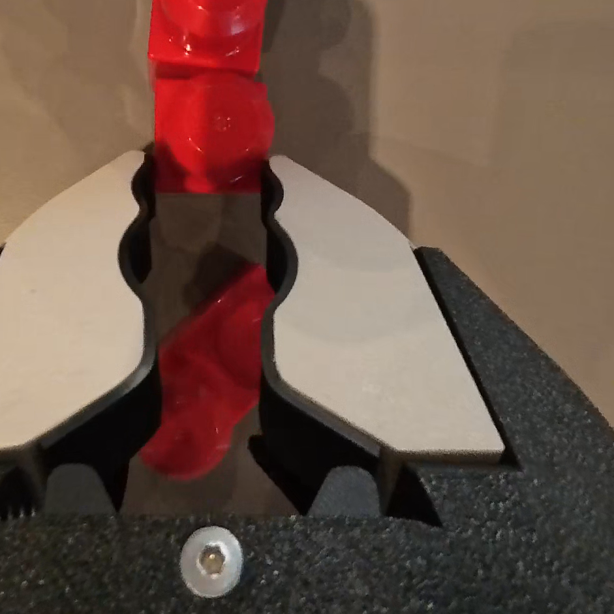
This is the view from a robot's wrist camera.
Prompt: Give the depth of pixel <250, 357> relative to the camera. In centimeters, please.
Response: 15.2 centimeters.

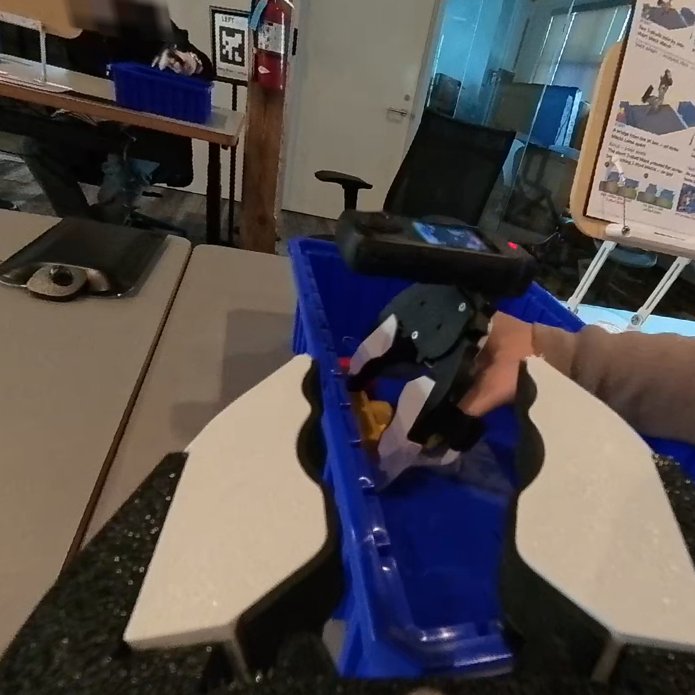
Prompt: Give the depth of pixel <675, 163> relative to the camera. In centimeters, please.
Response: 59.6 centimeters.

